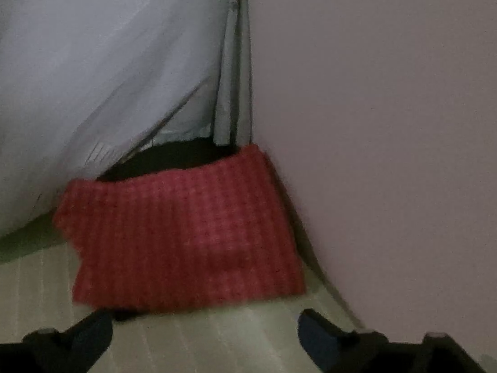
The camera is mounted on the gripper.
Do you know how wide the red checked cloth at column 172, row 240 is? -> Around 22.7 centimetres, I'd say.
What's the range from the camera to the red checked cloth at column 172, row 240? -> I'd say 36.5 centimetres.
